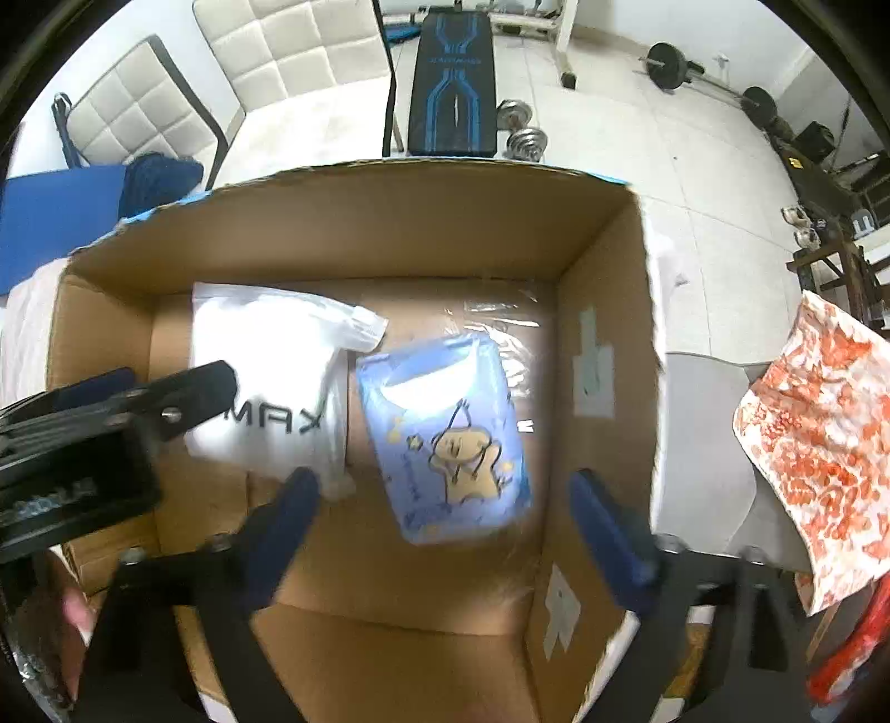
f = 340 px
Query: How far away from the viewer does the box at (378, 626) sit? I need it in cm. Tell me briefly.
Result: Roughly 19.1cm from the viewpoint.
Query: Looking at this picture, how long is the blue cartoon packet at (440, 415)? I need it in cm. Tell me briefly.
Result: About 9.9cm, I think.
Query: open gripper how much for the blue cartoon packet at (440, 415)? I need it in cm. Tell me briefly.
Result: The blue cartoon packet at (440, 415): about 6.9cm.
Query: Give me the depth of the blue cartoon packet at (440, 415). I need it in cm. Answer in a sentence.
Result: That's 16.6cm.
